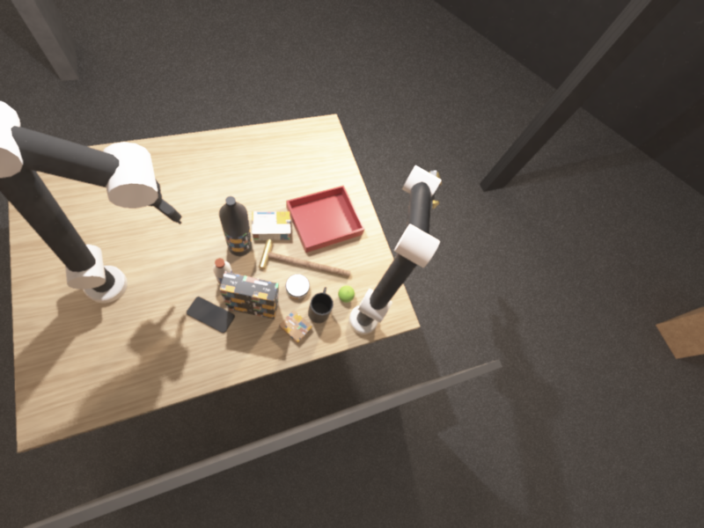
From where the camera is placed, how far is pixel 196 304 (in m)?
1.294

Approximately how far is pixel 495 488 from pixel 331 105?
2.396 meters

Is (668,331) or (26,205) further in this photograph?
(668,331)

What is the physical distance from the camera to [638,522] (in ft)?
6.126

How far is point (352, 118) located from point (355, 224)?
1.303 m

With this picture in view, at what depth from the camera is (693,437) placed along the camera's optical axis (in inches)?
82.24

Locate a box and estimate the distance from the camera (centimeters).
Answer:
[295,326], 130.5 centimeters

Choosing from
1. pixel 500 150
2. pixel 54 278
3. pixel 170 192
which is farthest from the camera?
pixel 500 150

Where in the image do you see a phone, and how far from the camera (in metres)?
[210, 314], 1.289 metres

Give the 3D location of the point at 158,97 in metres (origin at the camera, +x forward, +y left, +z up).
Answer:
(2.340, 1.180, 1.019)

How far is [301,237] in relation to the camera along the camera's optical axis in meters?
1.419

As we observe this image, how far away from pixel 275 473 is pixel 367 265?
1.018 m

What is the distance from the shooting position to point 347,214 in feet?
5.052

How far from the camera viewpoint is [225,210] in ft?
3.790

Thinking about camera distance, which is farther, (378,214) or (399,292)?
(378,214)

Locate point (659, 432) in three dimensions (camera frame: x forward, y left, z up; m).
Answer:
(2.067, -1.659, -0.909)

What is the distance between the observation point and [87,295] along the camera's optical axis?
1.220 meters

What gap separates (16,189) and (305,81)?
219.0cm

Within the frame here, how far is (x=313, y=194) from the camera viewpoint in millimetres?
1497

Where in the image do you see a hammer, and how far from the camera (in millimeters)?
(297, 261), 1400 millimeters
